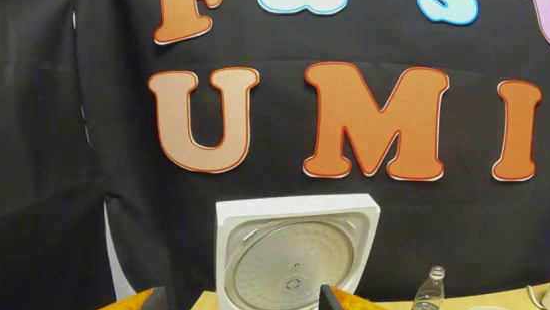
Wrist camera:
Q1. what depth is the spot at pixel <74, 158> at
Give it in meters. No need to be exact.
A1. 0.81

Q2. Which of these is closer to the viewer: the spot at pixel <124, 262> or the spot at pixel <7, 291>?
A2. spot at pixel <7, 291>

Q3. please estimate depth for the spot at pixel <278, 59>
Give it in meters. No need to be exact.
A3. 0.77

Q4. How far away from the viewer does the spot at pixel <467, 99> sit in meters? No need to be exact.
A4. 0.69

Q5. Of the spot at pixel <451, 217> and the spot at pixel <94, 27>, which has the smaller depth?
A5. spot at pixel <451, 217>

